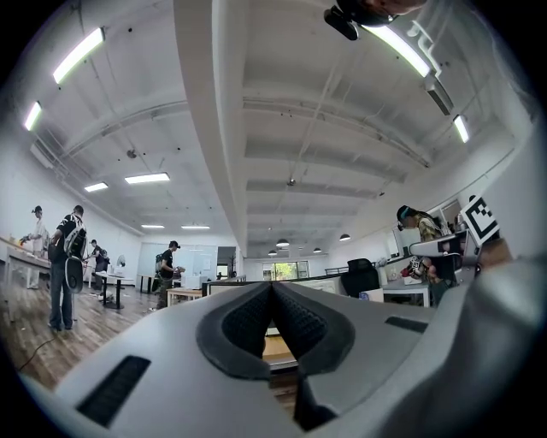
<question>Order the surface at (282, 116) and the surface at (334, 195) by distance to the camera: which is closest?
[A] the surface at (334, 195) [B] the surface at (282, 116)</question>
<answer>B</answer>
<question>Could you tell me how far apart the surface at (334, 195) and the surface at (342, 289) really are?
[A] 12.0 ft [B] 5.7 ft</question>
<answer>A</answer>
<question>Give the depth of the surface at (189, 153) relative to the camera.
[A] 5.6 ft [B] 7.8 ft</question>
<answer>B</answer>
<question>Report the depth value at the surface at (197, 165).
[A] 13.7 ft [B] 8.9 ft</question>
<answer>B</answer>
